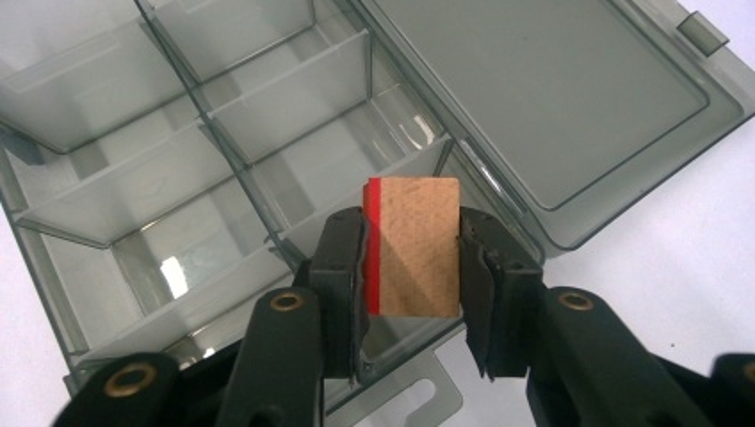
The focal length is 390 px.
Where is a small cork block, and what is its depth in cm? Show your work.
Pixel: (410, 203)
Edges: (411, 178), (411, 315)
Apparent span = 315 − 178 = 137 px
Physical span ≈ 3.0 cm
Distance = focal length × physical span ÷ apparent span = 390 × 3.0 ÷ 137 = 8.5 cm
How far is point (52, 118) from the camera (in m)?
0.147
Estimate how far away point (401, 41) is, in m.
0.175
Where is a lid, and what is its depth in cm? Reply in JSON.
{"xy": [593, 89], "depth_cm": 17.0}
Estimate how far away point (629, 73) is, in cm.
17.3
